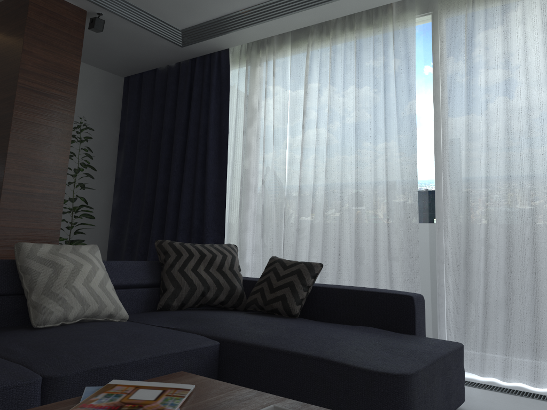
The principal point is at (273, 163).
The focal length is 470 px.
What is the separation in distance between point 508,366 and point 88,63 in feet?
15.0

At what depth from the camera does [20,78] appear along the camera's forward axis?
3352 mm

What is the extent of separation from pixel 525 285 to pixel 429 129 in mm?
1206

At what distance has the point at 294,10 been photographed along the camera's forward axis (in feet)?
12.1

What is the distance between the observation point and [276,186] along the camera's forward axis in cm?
397

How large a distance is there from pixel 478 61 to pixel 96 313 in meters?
2.78

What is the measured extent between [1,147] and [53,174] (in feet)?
1.26

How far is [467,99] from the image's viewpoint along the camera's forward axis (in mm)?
3073

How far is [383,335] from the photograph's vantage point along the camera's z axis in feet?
7.60

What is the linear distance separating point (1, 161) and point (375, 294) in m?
2.64

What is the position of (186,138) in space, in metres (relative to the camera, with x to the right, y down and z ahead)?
(-0.86, -0.24, 4.65)

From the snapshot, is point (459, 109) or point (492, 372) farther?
point (459, 109)

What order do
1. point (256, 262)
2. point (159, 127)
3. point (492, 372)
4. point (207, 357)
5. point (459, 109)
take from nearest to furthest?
point (207, 357) → point (492, 372) → point (459, 109) → point (256, 262) → point (159, 127)

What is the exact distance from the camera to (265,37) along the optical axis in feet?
13.7

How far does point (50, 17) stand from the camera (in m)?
3.57

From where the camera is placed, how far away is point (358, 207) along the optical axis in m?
3.46

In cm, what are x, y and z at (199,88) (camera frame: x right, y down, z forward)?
(-73, -73, 464)

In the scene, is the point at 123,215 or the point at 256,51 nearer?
the point at 256,51

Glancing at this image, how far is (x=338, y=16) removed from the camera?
3746 mm

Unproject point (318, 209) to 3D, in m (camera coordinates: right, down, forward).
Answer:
(0.36, 0.36, 3.73)

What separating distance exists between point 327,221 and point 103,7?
8.03 ft

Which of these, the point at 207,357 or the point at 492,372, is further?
the point at 492,372

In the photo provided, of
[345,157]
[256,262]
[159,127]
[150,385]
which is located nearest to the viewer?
[150,385]
